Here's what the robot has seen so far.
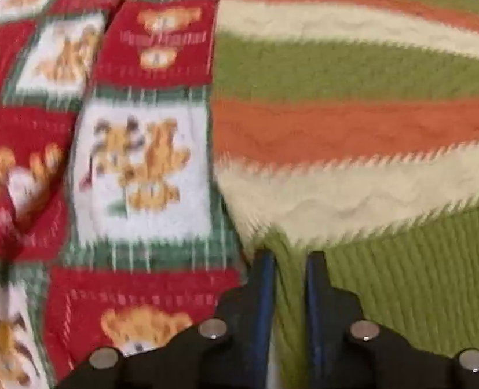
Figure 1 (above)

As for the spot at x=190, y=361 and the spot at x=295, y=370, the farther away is the spot at x=295, y=370.
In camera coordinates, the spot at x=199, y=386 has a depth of 6.4 centimetres.
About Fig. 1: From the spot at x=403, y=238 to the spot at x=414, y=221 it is 1.0 centimetres.
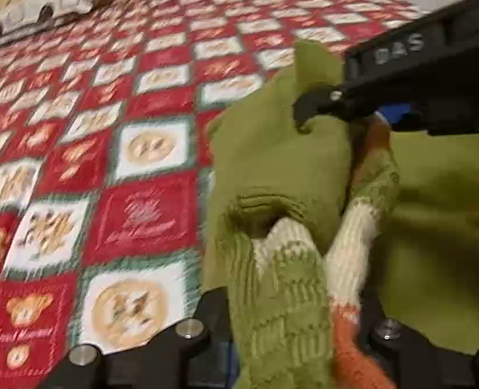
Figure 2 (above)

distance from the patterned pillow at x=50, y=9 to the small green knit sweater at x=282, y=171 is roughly 138.6 centimetres
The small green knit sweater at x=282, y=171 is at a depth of 12.5 centimetres.
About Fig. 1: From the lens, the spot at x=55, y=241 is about 14.6 centimetres away.
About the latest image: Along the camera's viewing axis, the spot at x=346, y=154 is 14.4 centimetres out.
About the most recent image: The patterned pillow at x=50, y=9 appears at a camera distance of 107.5 centimetres.
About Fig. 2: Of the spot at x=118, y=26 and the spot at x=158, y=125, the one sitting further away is the spot at x=118, y=26.
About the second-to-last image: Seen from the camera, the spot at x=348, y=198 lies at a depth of 14.5 centimetres.
